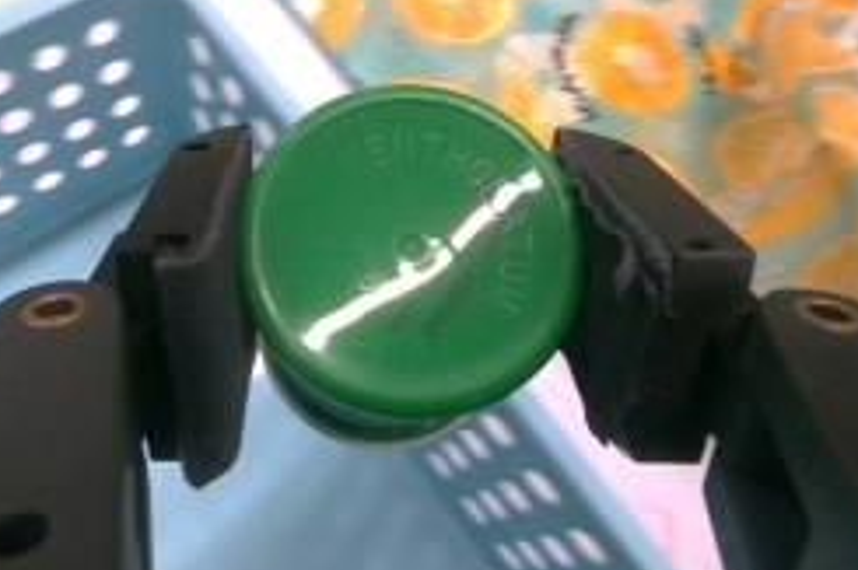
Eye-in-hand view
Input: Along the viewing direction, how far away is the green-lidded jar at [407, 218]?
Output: Its depth is about 8.3 cm.
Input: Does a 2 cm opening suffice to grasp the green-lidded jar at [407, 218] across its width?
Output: no
